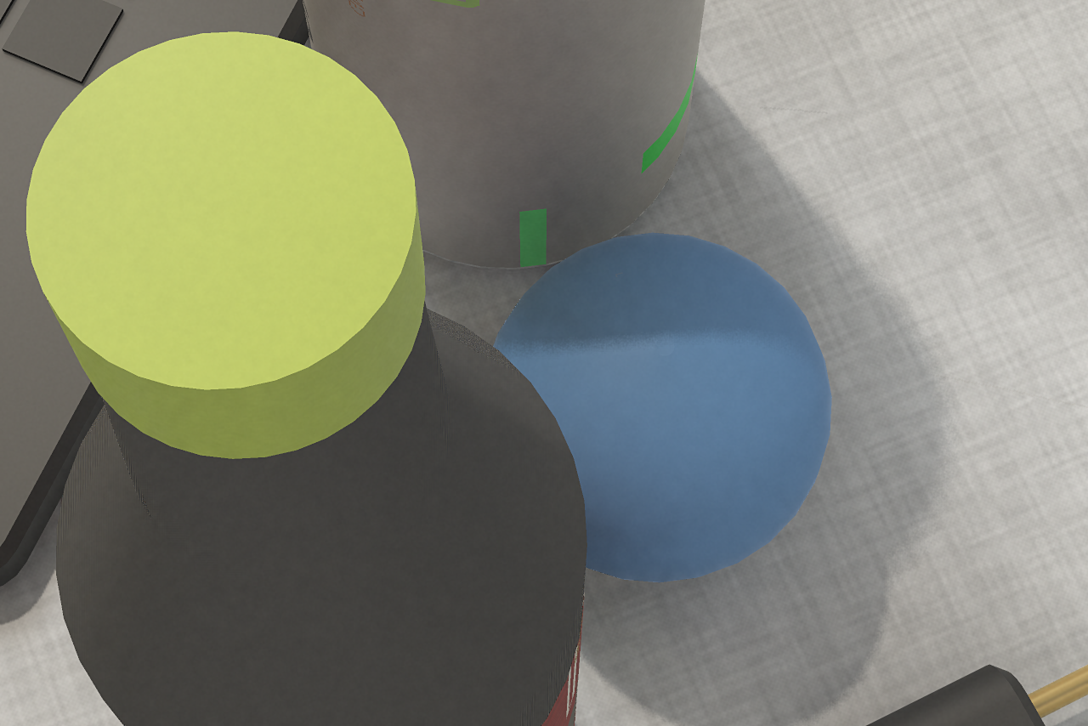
I'm trying to figure out if the bottle @ <289, 417> or the ball @ <675, 399> is closer to the camera. Which? The bottle.
How far does the camera sit from pixel <660, 187>? Answer in inches. 17 inches.
If you stretched a string from the bottle @ <289, 417> straight to the ball @ <675, 399>, how long would it be? Answer in inches. 7 inches.
How far does the camera sit from pixel <995, 399>? Answer in inches. 17 inches.
